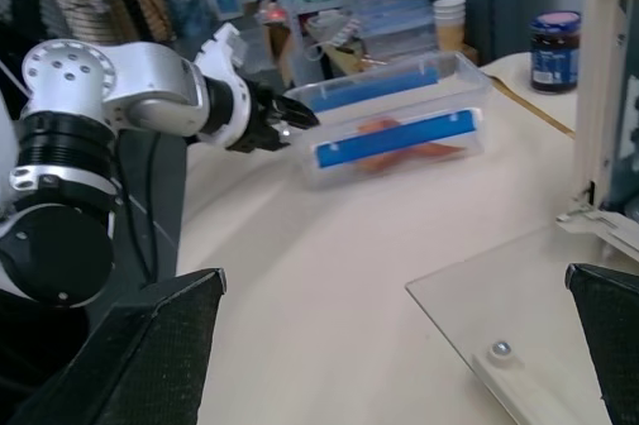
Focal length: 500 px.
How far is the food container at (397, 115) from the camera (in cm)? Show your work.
Real span ≈ 19.1 cm
Endpoints: (289, 140), (485, 96)
Span in the image = √((485 − 289)² + (140 − 96)²) = 201 px
Distance = focal length × real span ÷ span in the image = 500 × 19.1 ÷ 201 = 47.5 cm
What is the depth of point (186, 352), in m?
0.080
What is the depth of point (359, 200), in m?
0.474
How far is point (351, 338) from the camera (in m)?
0.332
